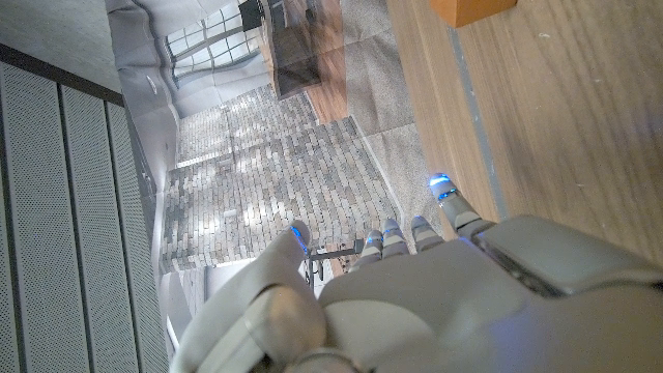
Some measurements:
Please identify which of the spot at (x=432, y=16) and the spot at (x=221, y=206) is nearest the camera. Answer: the spot at (x=432, y=16)
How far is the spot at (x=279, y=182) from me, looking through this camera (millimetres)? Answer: 606 mm
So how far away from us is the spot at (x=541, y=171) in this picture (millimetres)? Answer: 160 mm
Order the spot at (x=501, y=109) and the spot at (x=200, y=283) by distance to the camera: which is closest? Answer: the spot at (x=501, y=109)
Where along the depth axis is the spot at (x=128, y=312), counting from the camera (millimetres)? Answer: 1205 mm
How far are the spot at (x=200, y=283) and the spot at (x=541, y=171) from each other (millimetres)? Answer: 769 mm
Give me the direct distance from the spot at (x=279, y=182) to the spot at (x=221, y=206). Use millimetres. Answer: 187 mm
